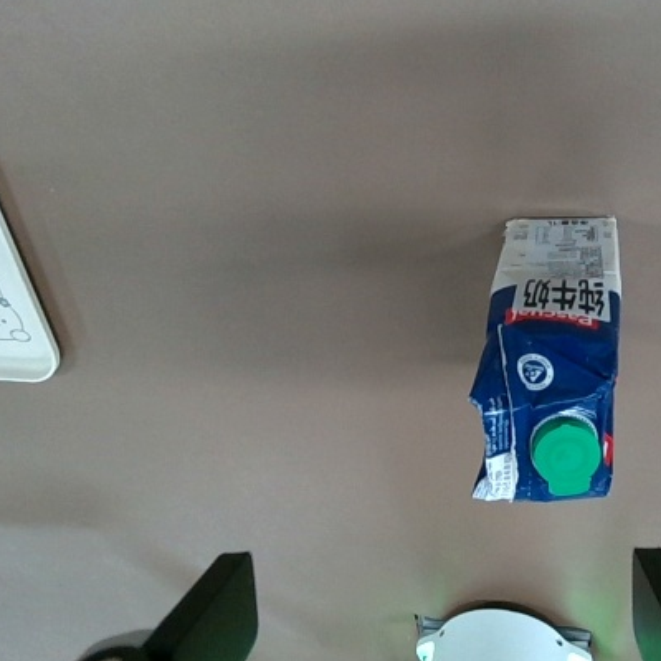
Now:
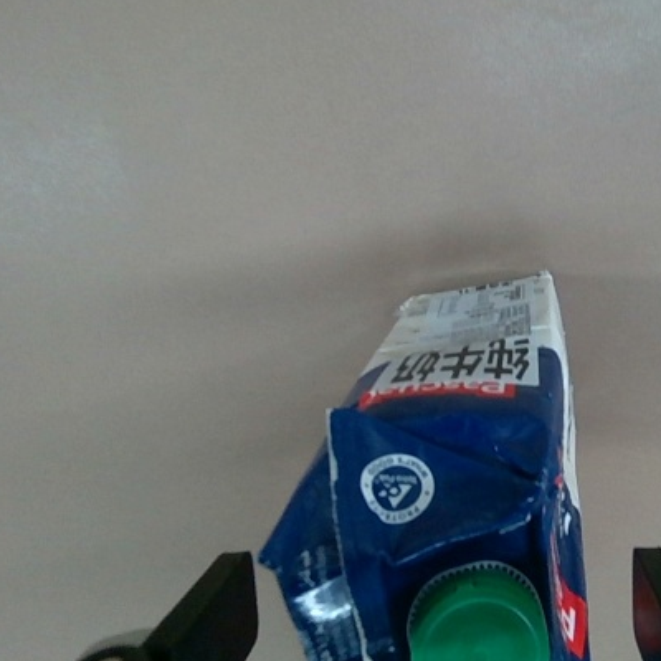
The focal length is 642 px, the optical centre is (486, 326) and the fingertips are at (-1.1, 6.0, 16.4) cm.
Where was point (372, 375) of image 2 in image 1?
[507, 294]
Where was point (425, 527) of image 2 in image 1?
[548, 394]
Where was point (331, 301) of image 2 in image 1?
[454, 214]
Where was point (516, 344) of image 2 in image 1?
[595, 286]
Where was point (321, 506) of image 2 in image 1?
[498, 376]
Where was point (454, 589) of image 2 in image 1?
[559, 425]
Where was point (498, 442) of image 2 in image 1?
[588, 355]
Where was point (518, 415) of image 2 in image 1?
[599, 341]
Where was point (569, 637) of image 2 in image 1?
[604, 455]
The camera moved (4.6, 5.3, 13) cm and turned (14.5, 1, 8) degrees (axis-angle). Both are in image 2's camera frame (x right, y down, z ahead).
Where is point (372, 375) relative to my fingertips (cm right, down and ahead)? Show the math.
In image 1: (507, 294)
Lens distortion: small
Corrected for the turn = (507, 294) rotated by (-14.5, -1, -8) degrees = (503, 456)
Parallax in x = 503 - 372 = 131 px
Pixels from centre = 503 - 486 = 17 px
Depth = (focal length * move right - pixels from centre * move ahead) / parallax = (642 * 4.6 - 17 * 13) / 131 = (2953.2 - 221) / 131 = 2732.2 / 131 = 20.9 cm
Right of the camera = (x - centre x) * depth / focal length = (372 - 486) * 20.9 / 642 = -3.7 cm
Down from the camera = (y - centre y) * depth / focal length = (375 - 326) * 20.9 / 642 = 1.6 cm
Offset = (right, down, depth) - fingertips = (-3.7, 1.6, 20.9) - (-1.1, 6.0, 16.4) = (-2.6, -4.4, 4.5) cm
Between the fingers? no
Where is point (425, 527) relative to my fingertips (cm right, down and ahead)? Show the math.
In image 1: (548, 394)
Lens distortion: small
Corrected for the turn = (548, 394) rotated by (-14.5, -1, -8) degrees = (561, 556)
Parallax in x = 561 - 425 = 136 px
Pixels from centre = 561 - 486 = 75 px
Depth = (focal length * move right - pixels from centre * move ahead) / parallax = (642 * 4.6 - 75 * 13) / 136 = (2953.2 - 975) / 136 = 1978.2 / 136 = 14.5 cm
Right of the camera = (x - centre x) * depth / focal length = (425 - 486) * 14.5 / 642 = -1.4 cm
Down from the camera = (y - centre y) * depth / focal length = (527 - 326) * 14.5 / 642 = 4.5 cm
Offset = (right, down, depth) - fingertips = (-1.4, 4.5, 14.5) - (-1.1, 6.0, 16.4) = (-0.3, -1.5, -1.9) cm
Between the fingers? maybe
